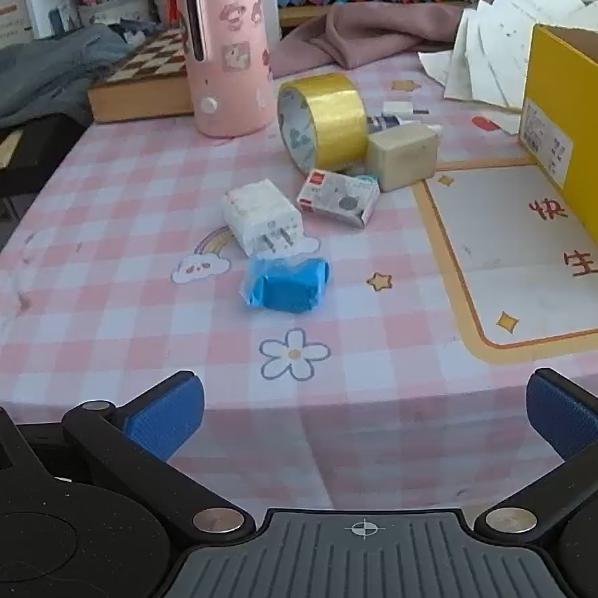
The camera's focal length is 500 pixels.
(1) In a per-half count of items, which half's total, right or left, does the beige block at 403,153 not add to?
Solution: left
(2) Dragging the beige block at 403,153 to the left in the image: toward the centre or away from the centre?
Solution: toward the centre
